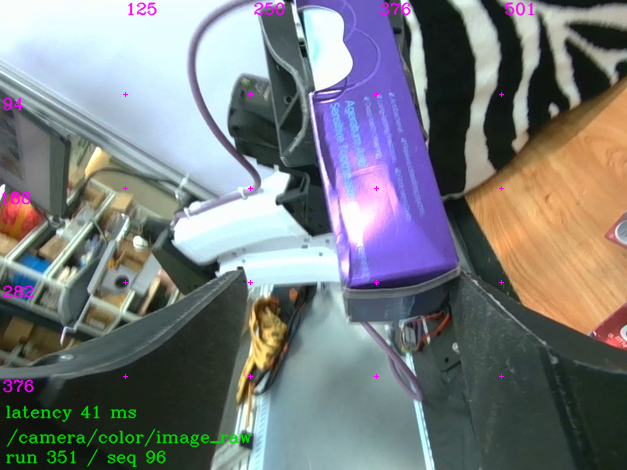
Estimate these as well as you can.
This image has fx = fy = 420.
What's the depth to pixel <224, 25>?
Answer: Approx. 0.649 metres.
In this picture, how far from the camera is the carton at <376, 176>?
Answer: Approx. 0.154 metres.
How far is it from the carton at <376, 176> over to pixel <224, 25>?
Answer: Approx. 0.599 metres.
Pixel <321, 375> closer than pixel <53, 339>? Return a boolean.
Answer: True
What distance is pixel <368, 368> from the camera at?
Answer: Approx. 0.599 metres.
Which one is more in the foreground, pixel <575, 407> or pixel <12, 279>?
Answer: Pixel <575, 407>.
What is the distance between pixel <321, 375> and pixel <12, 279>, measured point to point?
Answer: Approx. 4.481 metres.
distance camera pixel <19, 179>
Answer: Approx. 0.762 metres.
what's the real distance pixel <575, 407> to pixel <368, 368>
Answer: Approx. 0.560 metres.
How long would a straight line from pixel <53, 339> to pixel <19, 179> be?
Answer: Approx. 4.217 metres.
